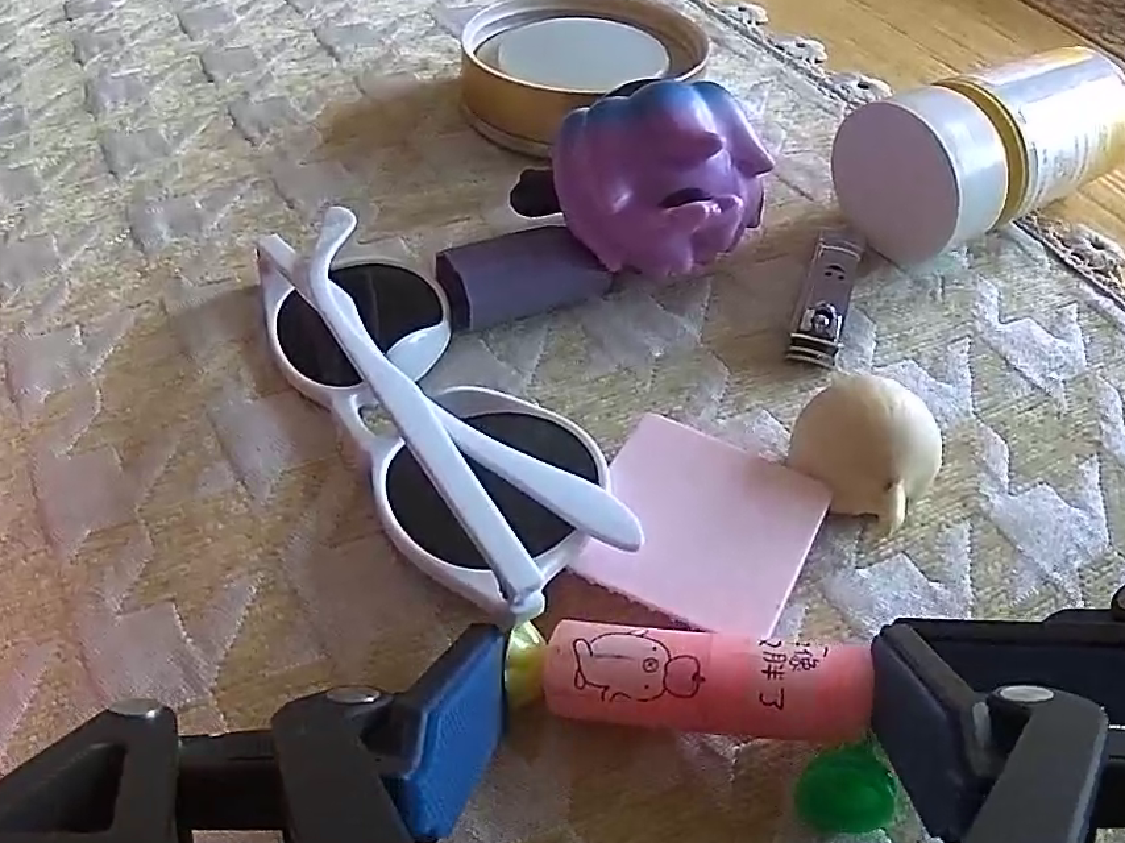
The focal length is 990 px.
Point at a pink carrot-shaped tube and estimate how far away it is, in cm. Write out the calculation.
Pixel: (708, 676)
Edges: (685, 731), (694, 631)
Size in the image = √((694 − 685)² + (731 − 631)²) = 100 px
True size ≈ 1.6 cm
Depth = focal length × true size ÷ size in the image = 990 × 1.6 ÷ 100 = 15.8 cm
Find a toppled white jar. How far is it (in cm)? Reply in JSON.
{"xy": [978, 153], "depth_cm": 23.8}
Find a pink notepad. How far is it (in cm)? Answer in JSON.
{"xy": [721, 535], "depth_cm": 17.9}
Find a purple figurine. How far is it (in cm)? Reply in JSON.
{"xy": [668, 173], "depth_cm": 21.3}
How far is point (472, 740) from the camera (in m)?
0.121
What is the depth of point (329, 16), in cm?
33.3
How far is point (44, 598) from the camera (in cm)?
15.8
